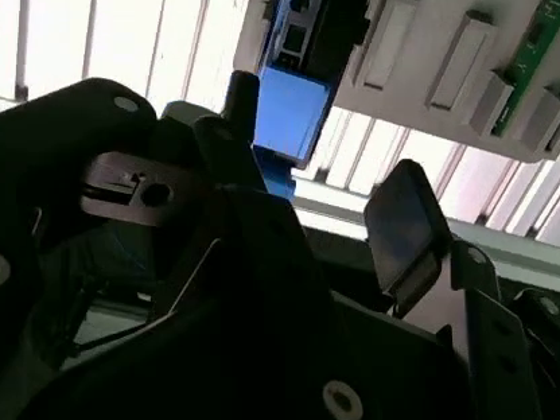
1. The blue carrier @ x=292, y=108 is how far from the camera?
16.4 cm
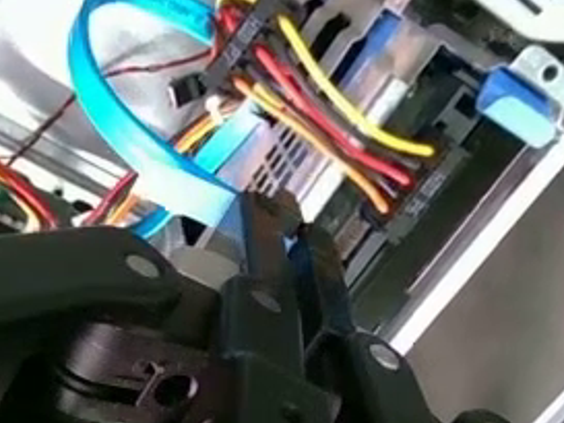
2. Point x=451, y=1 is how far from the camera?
20.4 cm
